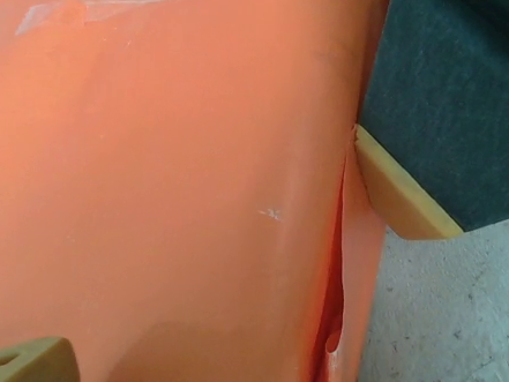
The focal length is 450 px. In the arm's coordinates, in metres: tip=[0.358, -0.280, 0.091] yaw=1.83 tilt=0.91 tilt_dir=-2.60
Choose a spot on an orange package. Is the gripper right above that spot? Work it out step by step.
Orange package: pixel (146, 195)
Where the gripper would land: (292, 351)
Gap right in the image ≈ -0.038 m
Gap up in the image ≈ 0.038 m
Image right, in the arm's axes = (cos(yaw), sin(yaw)) = (cos(1.83), sin(1.83)) = (-0.256, 0.967)
Image up, in the arm's axes = (-sin(yaw), cos(yaw)) = (-0.967, -0.256)
Move = gap right · image right + gap up · image up = -0.038 · (-0.256, 0.967) + 0.038 · (-0.967, -0.256) = (-0.027, -0.046) m
Target = tip + move = (0.358, -0.280) + (-0.027, -0.046) = (0.331, -0.326) m
Length of the move = √((-0.027)² + (-0.046)²) = 0.053 m
Lined up (within 0.02 m)? 0.053 ≥ 0.02, so no
